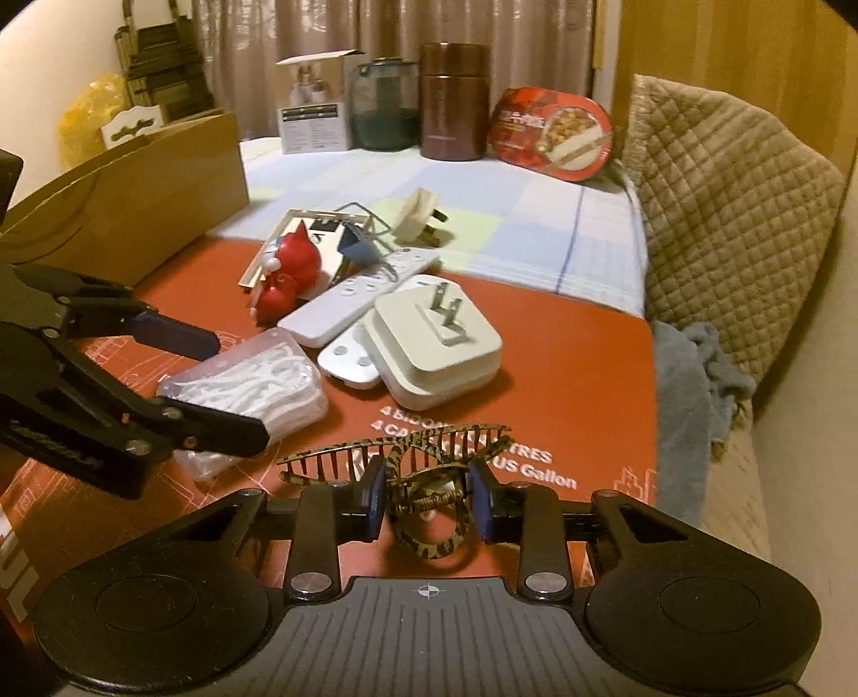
What's the range from the camera to the cardboard box seen at (311, 86)? Measure in millimetres. Digits only.
=> 539
In this image, is the white square plug adapter seen at (433, 347) narrower than 100 mm? (yes/no)
=> yes
